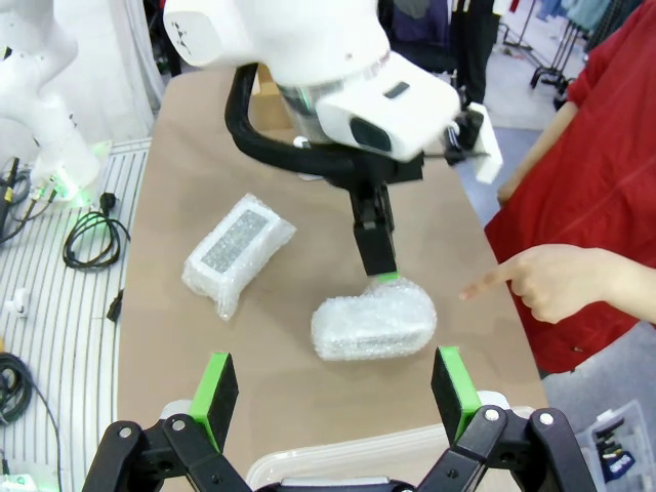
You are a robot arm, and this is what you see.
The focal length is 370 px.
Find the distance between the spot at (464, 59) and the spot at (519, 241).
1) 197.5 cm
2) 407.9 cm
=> 1
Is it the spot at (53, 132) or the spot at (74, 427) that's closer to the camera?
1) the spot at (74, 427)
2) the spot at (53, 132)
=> 1
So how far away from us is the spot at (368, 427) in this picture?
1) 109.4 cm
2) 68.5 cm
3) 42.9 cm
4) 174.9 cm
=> 3
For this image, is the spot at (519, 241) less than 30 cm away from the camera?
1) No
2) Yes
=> 1
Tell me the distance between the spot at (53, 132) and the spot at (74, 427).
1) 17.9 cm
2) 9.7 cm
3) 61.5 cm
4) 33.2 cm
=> 3
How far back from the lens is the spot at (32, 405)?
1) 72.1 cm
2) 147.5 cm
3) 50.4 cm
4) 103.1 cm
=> 3
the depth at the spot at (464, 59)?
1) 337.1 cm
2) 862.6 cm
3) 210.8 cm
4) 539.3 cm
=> 3
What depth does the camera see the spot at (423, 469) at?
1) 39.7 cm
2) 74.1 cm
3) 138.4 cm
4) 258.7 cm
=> 1
